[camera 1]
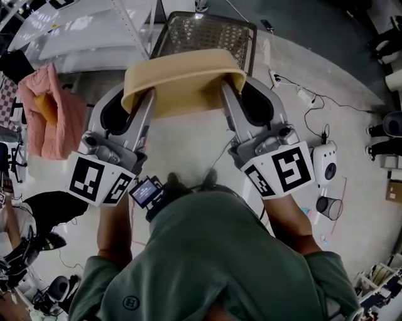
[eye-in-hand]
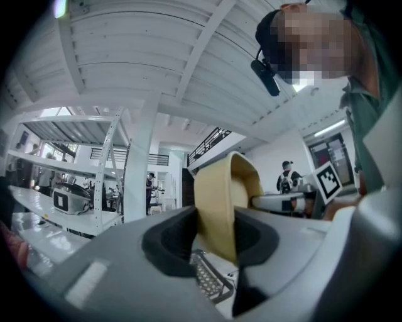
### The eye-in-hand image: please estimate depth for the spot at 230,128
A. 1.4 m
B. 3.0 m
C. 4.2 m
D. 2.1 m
D

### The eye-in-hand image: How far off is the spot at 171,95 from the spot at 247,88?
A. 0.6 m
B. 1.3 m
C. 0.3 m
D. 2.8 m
B

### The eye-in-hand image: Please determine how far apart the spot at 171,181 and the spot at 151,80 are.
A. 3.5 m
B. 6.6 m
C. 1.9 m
A

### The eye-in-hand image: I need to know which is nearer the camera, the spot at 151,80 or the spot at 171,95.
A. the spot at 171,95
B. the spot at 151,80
B

